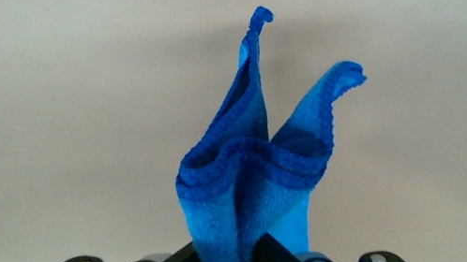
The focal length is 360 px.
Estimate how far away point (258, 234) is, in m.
0.129
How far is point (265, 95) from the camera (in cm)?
39.4
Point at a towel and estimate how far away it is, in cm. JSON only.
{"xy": [246, 184], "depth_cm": 12.3}
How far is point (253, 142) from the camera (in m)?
0.122
